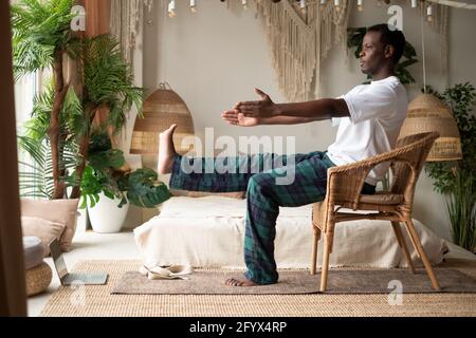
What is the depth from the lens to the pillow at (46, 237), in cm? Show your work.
Edges: (22, 228), (65, 228)
True span across the line of sight ~ 25.6 cm
Span in pixels = 65 - 22 = 43 px
Focal length ~ 600 px
Depth = focal length * true span / span in pixels = 600 * 25.6 / 43 = 357.2 cm
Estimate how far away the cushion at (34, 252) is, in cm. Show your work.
Edges: (29, 236), (32, 268)
True span across the line of sight ~ 13.7 cm
Span in pixels = sqrt((32 - 29)**2 + (268 - 236)**2) = 32 px
Depth = focal length * true span / span in pixels = 600 * 13.7 / 32 = 256.9 cm
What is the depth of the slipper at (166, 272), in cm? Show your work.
Edges: (139, 272), (192, 272)
True span across the line of sight ~ 26.2 cm
Span in pixels = 192 - 139 = 53 px
Depth = focal length * true span / span in pixels = 600 * 26.2 / 53 = 296.6 cm
